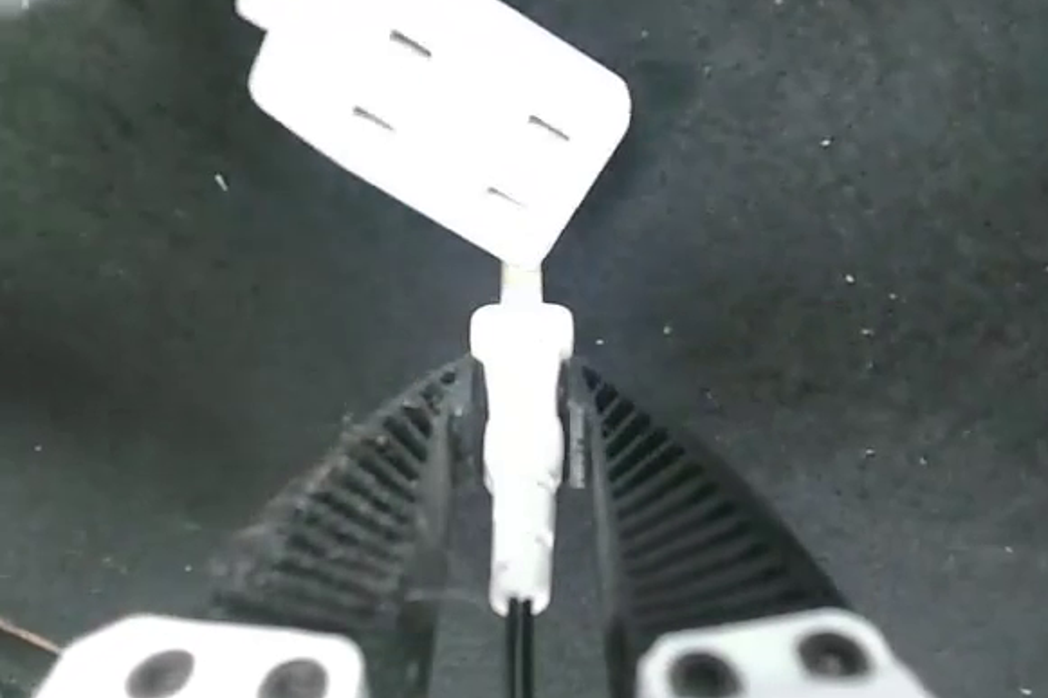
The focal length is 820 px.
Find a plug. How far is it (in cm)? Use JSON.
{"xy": [525, 431], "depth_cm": 12.2}
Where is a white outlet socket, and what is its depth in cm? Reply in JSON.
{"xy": [439, 89], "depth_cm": 11.6}
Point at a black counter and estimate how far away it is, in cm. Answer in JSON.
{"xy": [937, 127], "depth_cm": 12.8}
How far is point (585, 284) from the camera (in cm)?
14.4
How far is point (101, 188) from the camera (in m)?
0.14
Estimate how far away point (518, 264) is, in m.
0.13
